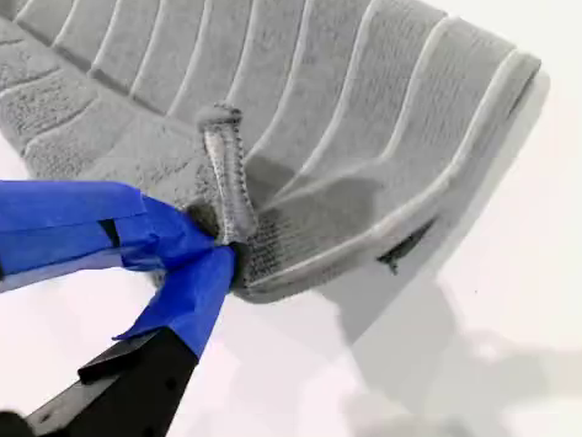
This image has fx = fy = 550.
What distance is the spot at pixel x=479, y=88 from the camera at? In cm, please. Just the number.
18
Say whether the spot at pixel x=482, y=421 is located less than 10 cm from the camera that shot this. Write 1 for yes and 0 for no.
0
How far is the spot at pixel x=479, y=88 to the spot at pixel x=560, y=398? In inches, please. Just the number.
4
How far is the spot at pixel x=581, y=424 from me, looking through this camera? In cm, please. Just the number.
19
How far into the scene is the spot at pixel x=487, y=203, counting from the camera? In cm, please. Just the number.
20
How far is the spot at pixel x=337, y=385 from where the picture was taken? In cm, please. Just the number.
24
